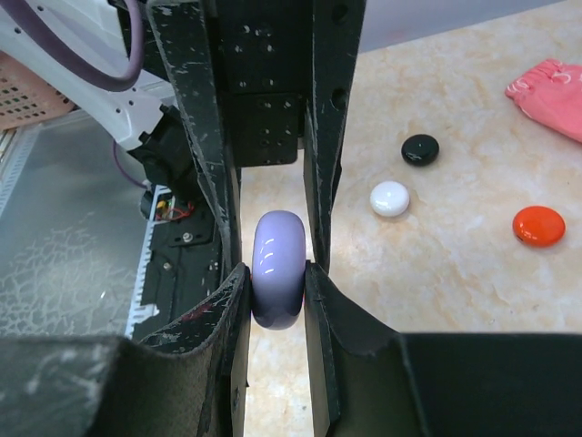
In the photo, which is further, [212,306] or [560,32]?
[560,32]

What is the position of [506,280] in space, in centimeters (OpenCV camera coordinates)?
(23.5, 6.5, 38.5)

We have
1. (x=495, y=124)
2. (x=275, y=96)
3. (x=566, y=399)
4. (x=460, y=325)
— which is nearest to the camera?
(x=566, y=399)

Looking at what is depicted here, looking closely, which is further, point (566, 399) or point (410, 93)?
point (410, 93)

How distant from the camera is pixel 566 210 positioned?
15.92 inches

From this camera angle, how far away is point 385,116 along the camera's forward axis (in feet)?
1.798

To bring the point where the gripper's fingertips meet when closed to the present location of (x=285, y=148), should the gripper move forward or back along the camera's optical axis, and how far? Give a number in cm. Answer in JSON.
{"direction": "forward", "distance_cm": 5.6}

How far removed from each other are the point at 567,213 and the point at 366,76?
1.183ft

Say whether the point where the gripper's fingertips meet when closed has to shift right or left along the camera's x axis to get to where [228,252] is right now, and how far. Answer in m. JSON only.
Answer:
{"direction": "left", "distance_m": 0.025}

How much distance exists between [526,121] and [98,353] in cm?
57.5

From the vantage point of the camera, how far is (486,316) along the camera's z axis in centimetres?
37.4

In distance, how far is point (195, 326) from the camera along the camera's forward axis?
82 millimetres

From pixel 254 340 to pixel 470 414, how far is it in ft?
1.396

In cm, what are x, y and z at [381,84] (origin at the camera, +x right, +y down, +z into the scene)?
(14.9, -22.5, 58.3)

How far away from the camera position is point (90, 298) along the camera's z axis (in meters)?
0.521

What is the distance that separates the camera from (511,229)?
1.347 feet

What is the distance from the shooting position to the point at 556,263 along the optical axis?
38.0cm

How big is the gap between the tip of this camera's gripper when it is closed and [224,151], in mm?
58

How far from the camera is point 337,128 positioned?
158 millimetres

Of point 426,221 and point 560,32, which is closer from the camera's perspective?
point 426,221

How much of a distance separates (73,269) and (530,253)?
634 mm

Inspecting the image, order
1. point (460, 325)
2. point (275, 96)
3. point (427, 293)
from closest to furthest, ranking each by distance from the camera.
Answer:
point (275, 96)
point (460, 325)
point (427, 293)

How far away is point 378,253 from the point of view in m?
0.441

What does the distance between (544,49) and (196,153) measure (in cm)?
60.6

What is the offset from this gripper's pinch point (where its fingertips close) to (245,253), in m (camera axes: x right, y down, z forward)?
(-0.059, 0.024, 0.347)

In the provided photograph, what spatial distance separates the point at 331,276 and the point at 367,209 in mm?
103

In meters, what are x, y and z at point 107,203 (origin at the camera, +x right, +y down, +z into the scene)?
(-0.317, -0.031, 0.613)
